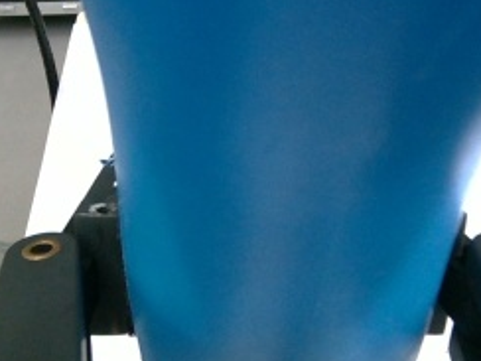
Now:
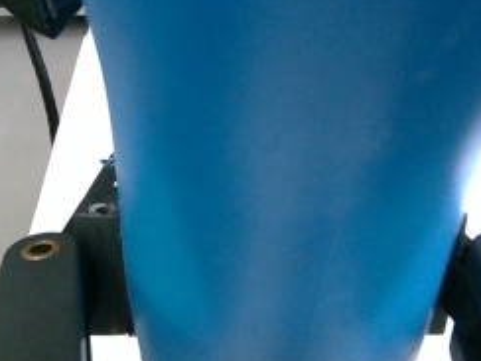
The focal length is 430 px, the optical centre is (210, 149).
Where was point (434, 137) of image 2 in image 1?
on the gripper
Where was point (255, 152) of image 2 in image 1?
moved
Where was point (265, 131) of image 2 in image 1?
moved
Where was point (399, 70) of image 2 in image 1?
on the gripper
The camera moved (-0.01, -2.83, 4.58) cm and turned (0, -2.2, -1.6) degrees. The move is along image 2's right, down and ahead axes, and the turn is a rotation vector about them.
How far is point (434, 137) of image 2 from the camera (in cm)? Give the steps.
Match in image 1: it moves with the camera, so can't triangulate
Depth: about 4.7 cm
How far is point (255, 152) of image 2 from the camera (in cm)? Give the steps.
Match in image 1: it moved, so can't triangulate
Depth: about 4.8 cm
